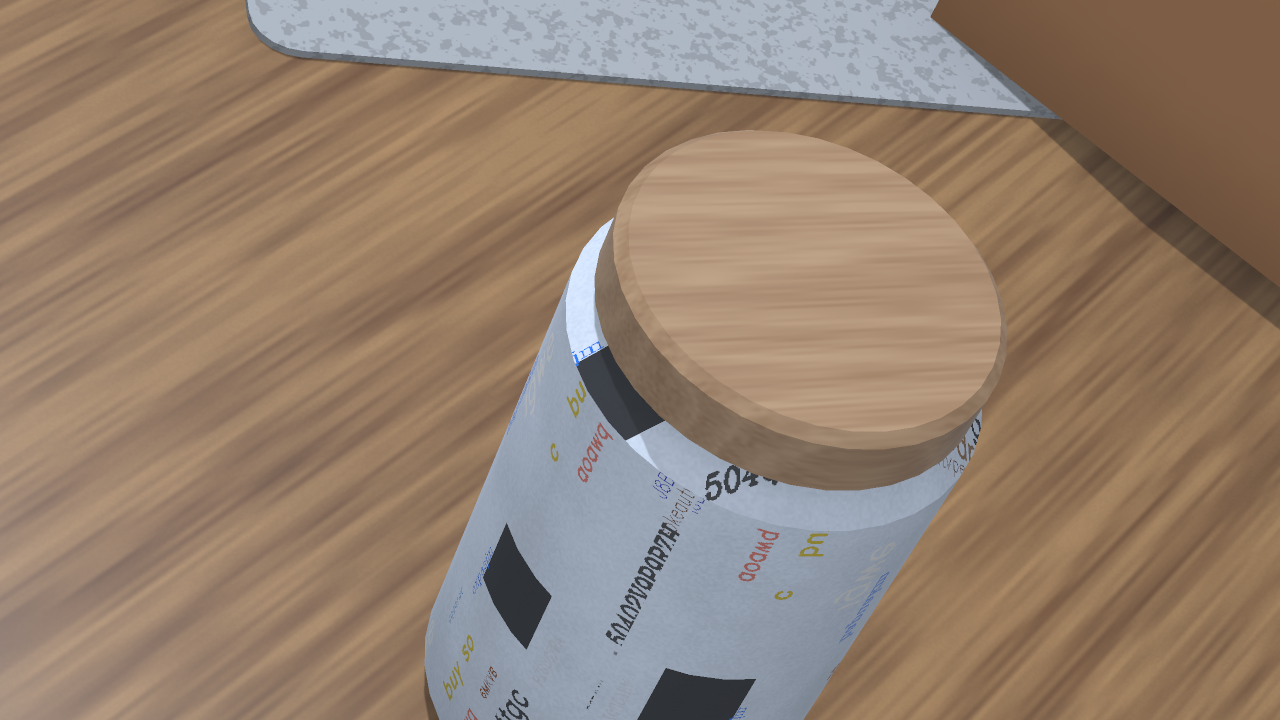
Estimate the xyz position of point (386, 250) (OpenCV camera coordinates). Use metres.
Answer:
(-0.057, -0.025, 0.569)

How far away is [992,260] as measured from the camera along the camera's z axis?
0.627m

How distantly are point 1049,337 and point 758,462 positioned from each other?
0.232 meters

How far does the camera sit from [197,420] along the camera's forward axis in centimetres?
52.3

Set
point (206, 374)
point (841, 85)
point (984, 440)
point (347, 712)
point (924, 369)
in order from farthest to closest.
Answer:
point (841, 85) → point (984, 440) → point (206, 374) → point (347, 712) → point (924, 369)

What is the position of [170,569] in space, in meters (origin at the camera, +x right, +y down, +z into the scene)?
(-0.093, 0.041, 0.498)

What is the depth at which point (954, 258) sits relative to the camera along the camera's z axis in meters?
0.428

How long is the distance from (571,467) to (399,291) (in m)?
0.151

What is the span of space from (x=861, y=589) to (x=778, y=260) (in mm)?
60

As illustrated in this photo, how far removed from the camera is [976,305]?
16.61 inches

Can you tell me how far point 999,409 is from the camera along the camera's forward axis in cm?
59.4

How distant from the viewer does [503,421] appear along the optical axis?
0.547 metres

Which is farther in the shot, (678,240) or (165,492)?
(165,492)

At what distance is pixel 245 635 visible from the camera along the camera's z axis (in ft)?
1.619

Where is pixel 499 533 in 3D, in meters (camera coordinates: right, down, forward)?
(-0.025, 0.031, 0.451)

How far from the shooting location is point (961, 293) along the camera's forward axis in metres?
0.423

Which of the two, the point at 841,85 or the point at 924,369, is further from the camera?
the point at 841,85

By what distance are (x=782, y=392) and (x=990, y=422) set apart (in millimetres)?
204

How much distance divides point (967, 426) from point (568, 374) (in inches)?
2.60

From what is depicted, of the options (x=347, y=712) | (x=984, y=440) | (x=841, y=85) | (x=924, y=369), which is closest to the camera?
(x=924, y=369)

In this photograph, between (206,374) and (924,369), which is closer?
(924,369)

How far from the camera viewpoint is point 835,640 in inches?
17.48
